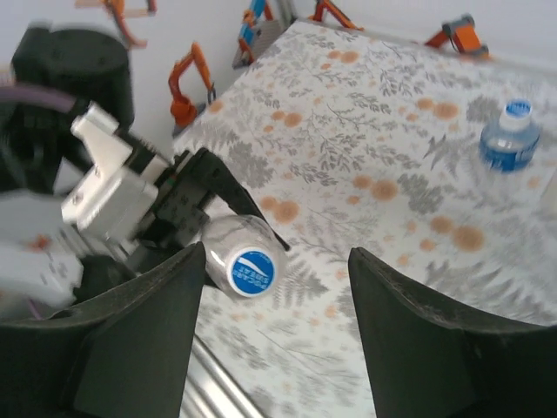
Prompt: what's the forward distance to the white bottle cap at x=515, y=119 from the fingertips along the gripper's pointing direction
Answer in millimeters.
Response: 251 mm

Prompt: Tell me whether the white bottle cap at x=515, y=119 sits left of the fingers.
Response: no

